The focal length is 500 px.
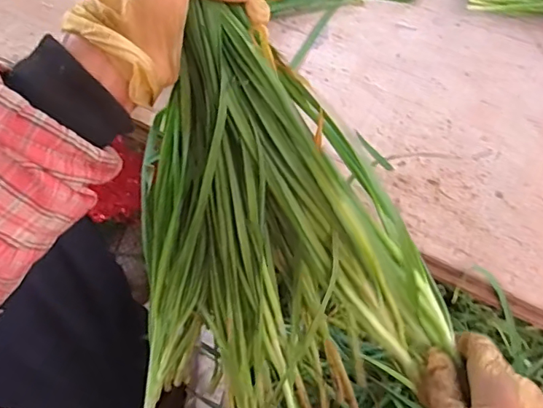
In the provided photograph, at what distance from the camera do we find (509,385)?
310 mm

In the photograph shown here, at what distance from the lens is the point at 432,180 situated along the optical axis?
0.521 m

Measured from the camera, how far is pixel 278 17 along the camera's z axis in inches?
24.73

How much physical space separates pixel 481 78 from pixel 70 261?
496 mm

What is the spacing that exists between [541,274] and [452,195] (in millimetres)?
111

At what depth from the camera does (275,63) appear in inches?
12.08

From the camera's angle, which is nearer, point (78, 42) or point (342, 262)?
point (78, 42)

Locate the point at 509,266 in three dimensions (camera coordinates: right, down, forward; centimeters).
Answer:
(23.0, 5.9, 47.7)

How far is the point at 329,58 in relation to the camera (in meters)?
0.598

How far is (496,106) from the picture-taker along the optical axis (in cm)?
55.4

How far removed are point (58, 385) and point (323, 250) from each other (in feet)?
1.112

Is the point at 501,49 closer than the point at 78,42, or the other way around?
the point at 78,42

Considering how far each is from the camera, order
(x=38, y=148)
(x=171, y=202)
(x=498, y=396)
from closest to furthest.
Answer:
(x=38, y=148) < (x=498, y=396) < (x=171, y=202)

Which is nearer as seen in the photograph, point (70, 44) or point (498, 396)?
point (70, 44)

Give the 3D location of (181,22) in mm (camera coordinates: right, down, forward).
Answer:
(-51, -105, 287)

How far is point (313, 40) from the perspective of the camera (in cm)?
61.3

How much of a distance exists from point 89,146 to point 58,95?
3.1 cm

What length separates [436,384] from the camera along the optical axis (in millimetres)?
338

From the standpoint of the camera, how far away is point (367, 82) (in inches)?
22.84

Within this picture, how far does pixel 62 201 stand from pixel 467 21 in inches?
21.23

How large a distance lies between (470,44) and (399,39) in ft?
0.287

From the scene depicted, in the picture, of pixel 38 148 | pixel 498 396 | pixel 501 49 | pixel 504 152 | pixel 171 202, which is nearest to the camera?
pixel 38 148

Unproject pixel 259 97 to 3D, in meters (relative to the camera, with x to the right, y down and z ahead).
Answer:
(-0.007, -0.067, 0.308)
